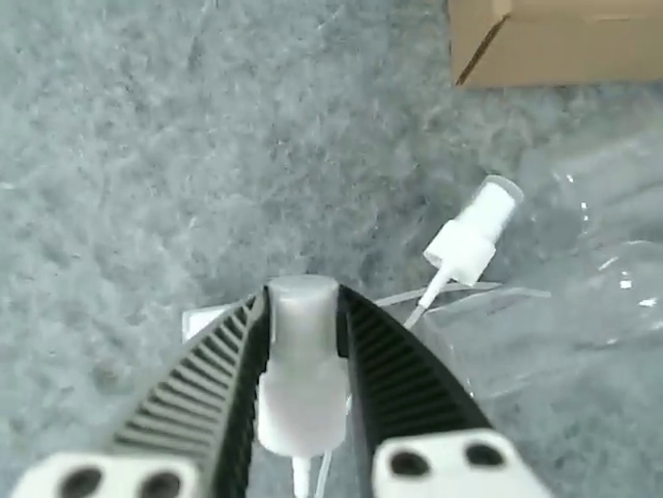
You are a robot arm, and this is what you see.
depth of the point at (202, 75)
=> About 19 cm from the camera.
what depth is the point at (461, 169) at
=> 18 cm.
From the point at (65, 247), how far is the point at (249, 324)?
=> ~11 cm
